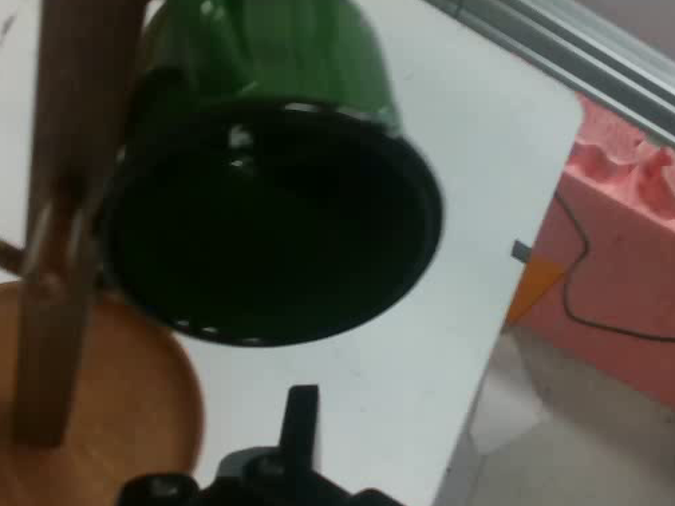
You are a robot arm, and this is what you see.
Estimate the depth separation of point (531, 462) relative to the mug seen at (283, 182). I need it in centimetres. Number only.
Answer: 97
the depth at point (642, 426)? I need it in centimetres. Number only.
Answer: 136
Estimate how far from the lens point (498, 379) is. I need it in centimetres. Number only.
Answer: 129
